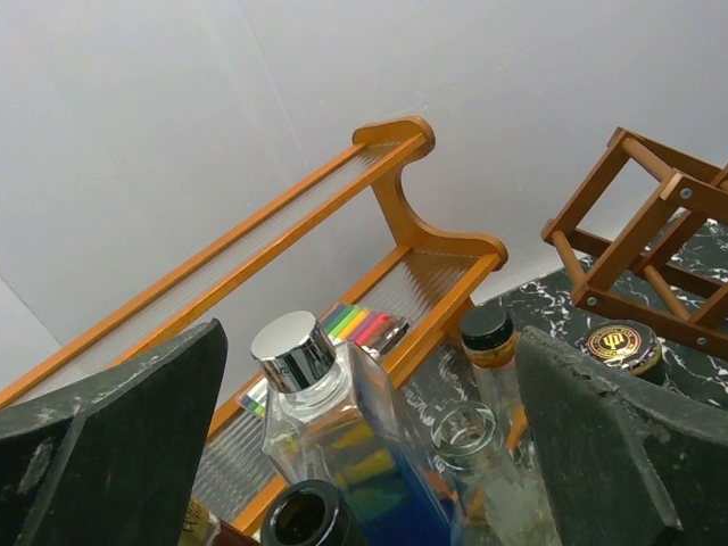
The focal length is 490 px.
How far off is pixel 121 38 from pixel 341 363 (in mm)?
502

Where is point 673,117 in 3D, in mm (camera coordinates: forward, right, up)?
(658, 423, 212)

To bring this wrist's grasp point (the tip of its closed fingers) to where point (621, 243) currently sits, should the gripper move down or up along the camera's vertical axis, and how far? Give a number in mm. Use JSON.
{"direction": "up", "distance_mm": 41}

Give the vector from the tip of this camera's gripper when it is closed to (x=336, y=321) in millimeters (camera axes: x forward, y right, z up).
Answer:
(343, -28, -29)

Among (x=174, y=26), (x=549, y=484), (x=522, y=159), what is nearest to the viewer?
(x=549, y=484)

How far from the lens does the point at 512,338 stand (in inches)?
10.11

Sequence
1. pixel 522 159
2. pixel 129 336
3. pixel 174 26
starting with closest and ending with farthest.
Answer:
pixel 129 336, pixel 174 26, pixel 522 159

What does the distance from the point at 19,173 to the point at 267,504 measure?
0.494 m

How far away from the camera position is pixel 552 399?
4.59 inches

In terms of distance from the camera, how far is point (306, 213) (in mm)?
429

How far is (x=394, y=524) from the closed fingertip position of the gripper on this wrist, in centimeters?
14.1

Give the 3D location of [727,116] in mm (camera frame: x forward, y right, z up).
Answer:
(666, 505, 217)

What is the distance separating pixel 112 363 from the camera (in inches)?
14.13

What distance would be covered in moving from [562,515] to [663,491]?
0.047 m

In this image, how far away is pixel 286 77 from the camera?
58.3 centimetres

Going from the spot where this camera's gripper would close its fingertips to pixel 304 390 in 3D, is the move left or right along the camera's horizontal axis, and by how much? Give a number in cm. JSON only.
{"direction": "left", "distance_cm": 2.7}

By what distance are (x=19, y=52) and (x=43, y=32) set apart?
3.5cm

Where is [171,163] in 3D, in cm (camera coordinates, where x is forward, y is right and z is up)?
(60.0, -23.3, 13.3)

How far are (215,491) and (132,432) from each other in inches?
12.74

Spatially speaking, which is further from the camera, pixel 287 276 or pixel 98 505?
pixel 287 276

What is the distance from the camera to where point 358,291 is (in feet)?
1.791

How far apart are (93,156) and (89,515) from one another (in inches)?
23.53

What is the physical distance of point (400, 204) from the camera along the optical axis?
21.47 inches

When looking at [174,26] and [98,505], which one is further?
[174,26]

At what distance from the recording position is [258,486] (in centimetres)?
37.3

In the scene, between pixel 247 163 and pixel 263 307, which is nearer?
pixel 247 163

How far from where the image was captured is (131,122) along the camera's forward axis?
57.6cm
